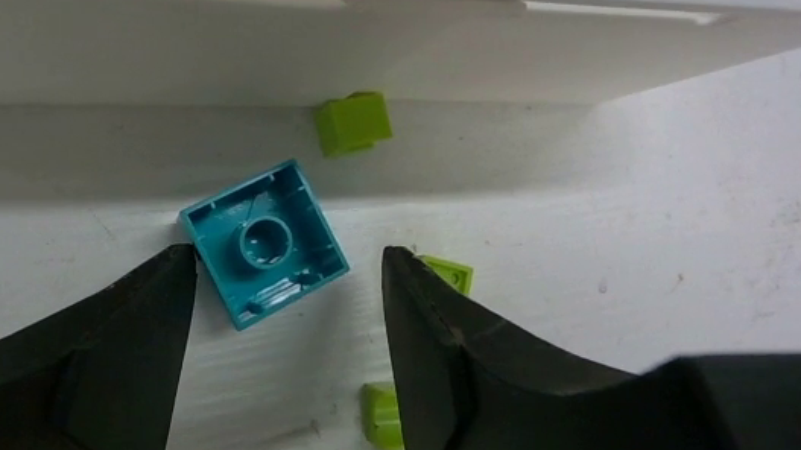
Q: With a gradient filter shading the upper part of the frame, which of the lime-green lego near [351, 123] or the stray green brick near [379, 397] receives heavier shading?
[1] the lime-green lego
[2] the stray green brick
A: [1]
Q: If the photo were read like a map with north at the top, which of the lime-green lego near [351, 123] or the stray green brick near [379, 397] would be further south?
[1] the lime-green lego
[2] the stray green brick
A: [2]
